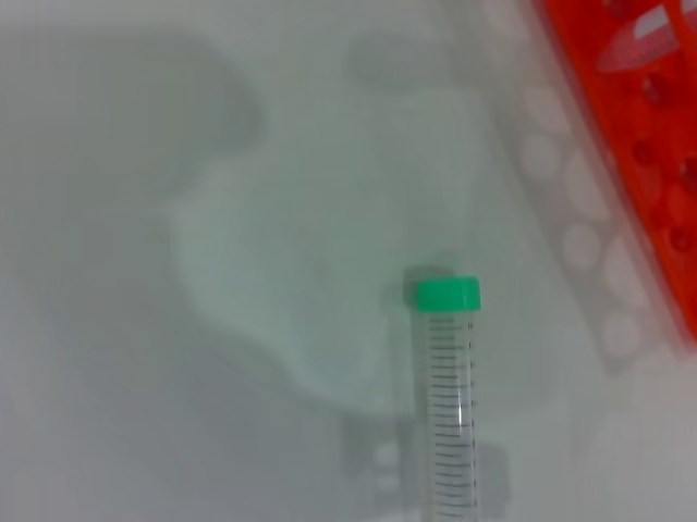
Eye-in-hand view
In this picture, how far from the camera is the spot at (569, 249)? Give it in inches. approximately 9.7 in
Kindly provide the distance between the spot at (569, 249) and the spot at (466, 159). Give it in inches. approximately 2.0 in
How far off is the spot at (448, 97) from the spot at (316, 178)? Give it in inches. approximately 2.3 in
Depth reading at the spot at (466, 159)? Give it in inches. approximately 9.2 in
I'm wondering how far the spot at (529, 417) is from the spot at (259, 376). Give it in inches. approximately 3.9 in
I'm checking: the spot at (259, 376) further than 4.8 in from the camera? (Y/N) Y
